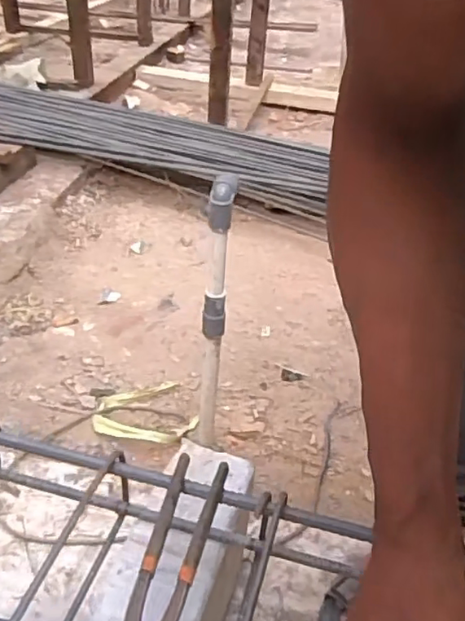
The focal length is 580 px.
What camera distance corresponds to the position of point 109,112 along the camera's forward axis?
1.846m

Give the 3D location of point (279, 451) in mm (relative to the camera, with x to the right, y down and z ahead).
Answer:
(81, 243, 995)

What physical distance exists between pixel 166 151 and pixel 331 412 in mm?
968

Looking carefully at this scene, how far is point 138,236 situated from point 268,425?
720mm

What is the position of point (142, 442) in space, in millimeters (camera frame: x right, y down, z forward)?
(-146, 215, 945)

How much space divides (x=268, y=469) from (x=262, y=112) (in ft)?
5.455

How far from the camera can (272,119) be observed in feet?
7.362

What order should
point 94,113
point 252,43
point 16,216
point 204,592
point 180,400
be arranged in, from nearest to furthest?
point 204,592 < point 180,400 < point 16,216 < point 94,113 < point 252,43

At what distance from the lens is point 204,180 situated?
5.337 ft

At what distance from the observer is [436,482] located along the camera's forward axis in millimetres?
308

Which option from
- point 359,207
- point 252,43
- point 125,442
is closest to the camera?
point 359,207

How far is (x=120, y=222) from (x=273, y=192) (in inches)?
16.85

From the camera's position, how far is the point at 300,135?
2.223 m

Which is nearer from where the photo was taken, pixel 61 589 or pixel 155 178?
pixel 61 589

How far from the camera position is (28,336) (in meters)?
1.241

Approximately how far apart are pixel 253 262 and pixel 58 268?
0.482 meters

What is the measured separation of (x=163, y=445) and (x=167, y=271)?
60.0 centimetres

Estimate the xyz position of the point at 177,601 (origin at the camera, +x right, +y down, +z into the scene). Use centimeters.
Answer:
(-4.3, 22.8, 44.8)

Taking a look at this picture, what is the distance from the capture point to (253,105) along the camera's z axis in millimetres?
2270

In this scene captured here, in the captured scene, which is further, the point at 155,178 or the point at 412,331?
the point at 155,178

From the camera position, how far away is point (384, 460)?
1.018 feet

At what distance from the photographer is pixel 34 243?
4.689 ft

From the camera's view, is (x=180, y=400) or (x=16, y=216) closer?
(x=180, y=400)
